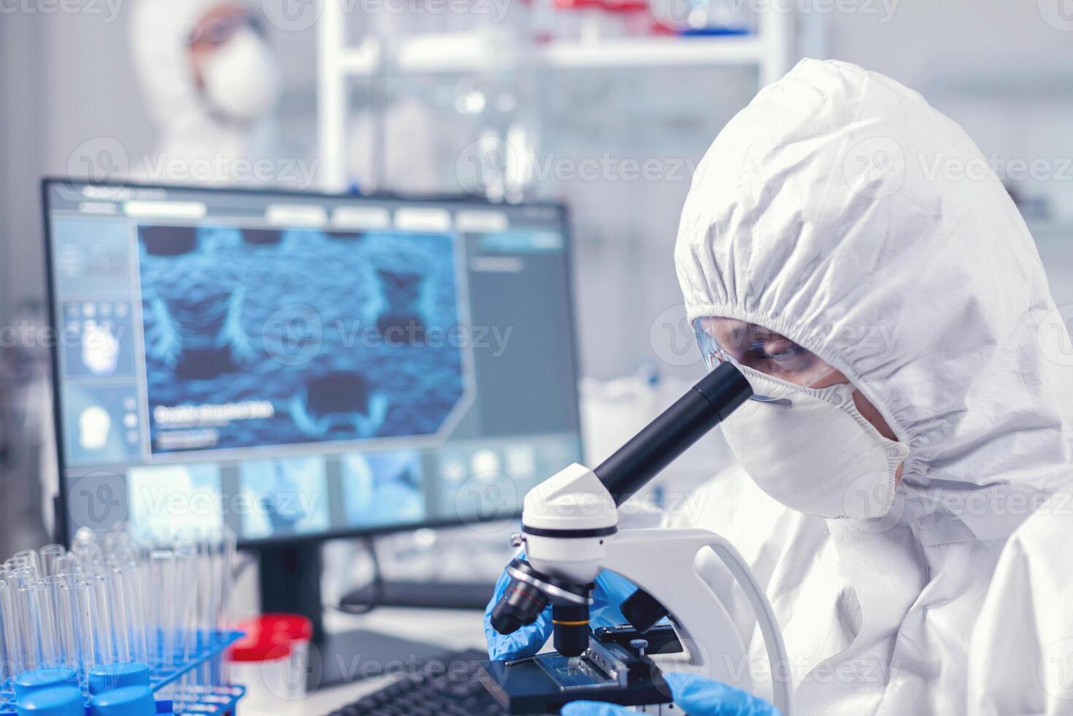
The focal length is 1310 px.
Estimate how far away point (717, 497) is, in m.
1.213
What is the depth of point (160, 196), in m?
1.177
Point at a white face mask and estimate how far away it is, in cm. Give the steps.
Position in the image: (814, 451)
Opposite edges: (737, 410), (892, 492)
Span in the image = sqrt((892 - 737)^2 + (492 - 410)^2) = 175 px
Physical span: about 12.9 cm
Distance = focal length * physical span / span in the image = 1310 * 12.9 / 175 = 96.6 cm
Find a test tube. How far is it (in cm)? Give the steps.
Position in the image: (162, 604)
Opposite edges: (161, 549), (163, 663)
Span in the image = sqrt((163 - 161)^2 + (663 - 549)^2) = 114 px
Physical span: about 8.4 cm
Distance = focal length * physical span / span in the image = 1310 * 8.4 / 114 = 96.5 cm
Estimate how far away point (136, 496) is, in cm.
113.5
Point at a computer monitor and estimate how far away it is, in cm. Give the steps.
Position in the image: (305, 359)
Opposite edges: (56, 356), (575, 364)
Span in the image = sqrt((575 - 56)^2 + (364 - 356)^2) = 519 px
Physical span: about 48.4 cm
Distance = focal length * physical span / span in the image = 1310 * 48.4 / 519 = 122.2 cm
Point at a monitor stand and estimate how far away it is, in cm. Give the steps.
Position in the image: (326, 649)
Opposite edges: (258, 551), (399, 672)
Span in the image = sqrt((399 - 258)^2 + (672 - 551)^2) = 186 px
Physical span: about 17.7 cm
Distance = focal length * physical span / span in the image = 1310 * 17.7 / 186 = 124.7 cm
